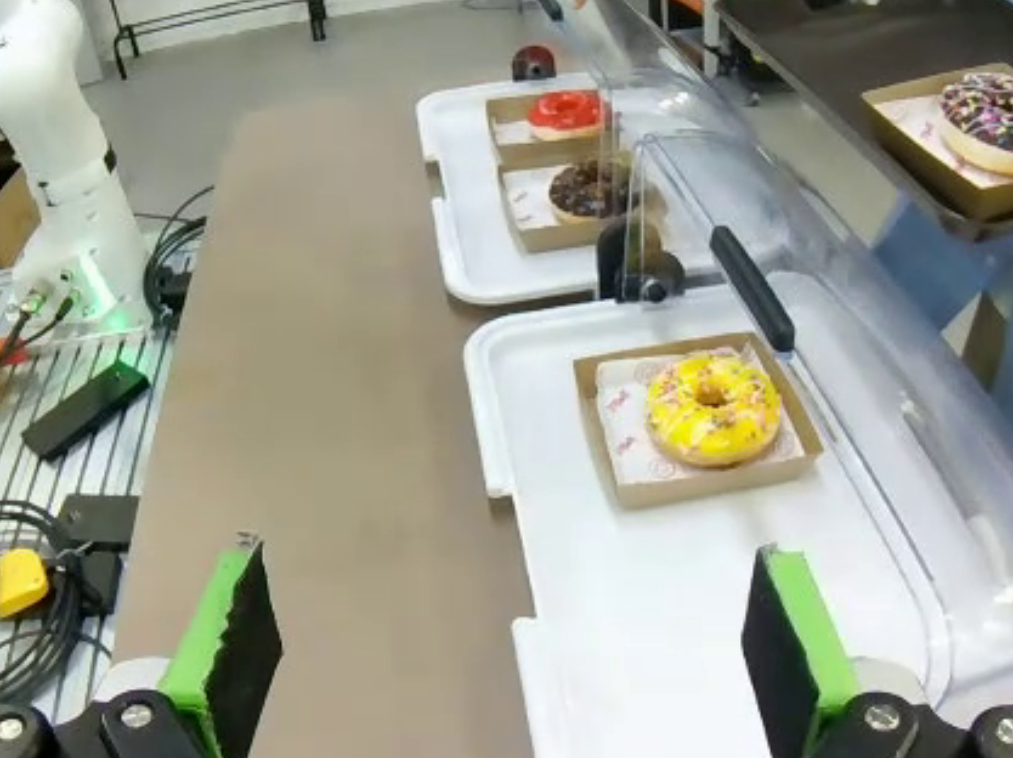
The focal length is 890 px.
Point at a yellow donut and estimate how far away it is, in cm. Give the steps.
Position in the image: (715, 409)
Edges: (647, 410), (781, 410)
Apparent size = 781 - 647 = 134 px
Actual size ≈ 9.2 cm
Depth = focal length · actual size / apparent size = 890 · 9.2 / 134 = 61.1 cm
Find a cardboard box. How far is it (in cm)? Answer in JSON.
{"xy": [756, 474], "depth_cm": 54.8}
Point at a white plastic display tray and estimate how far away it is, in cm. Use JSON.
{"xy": [644, 720], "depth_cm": 43.7}
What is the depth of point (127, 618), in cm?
53.4
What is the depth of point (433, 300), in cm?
77.6
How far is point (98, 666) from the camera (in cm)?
66.1
